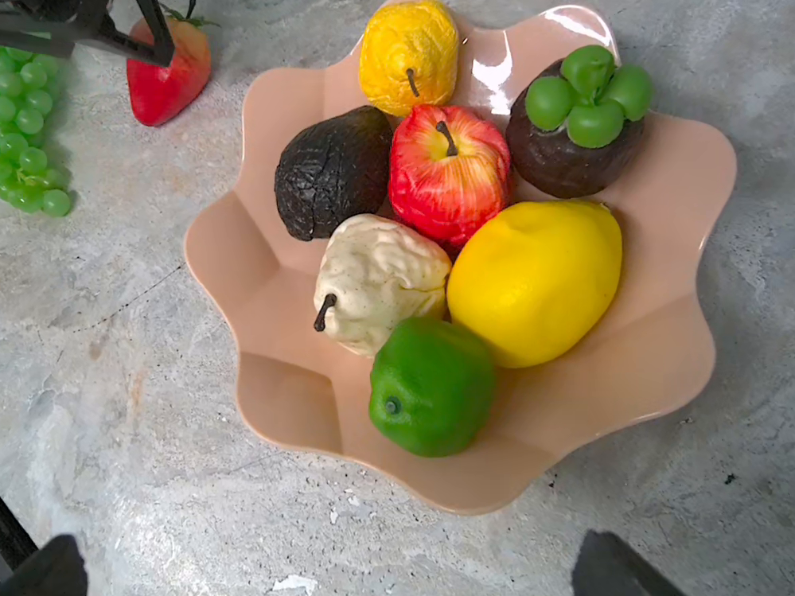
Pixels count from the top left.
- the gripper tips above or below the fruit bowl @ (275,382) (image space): below
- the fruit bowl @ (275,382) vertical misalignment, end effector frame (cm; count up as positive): -8
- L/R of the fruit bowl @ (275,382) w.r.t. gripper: left
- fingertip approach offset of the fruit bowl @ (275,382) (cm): 14
